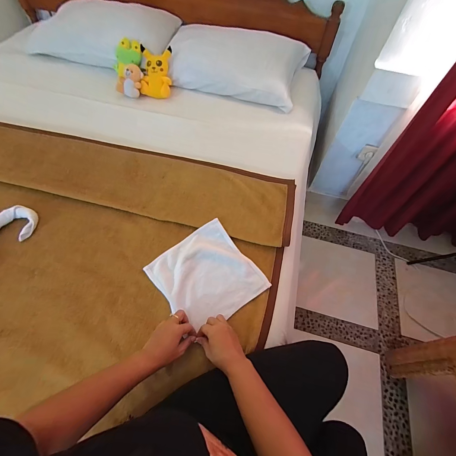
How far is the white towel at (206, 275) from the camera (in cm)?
65.4
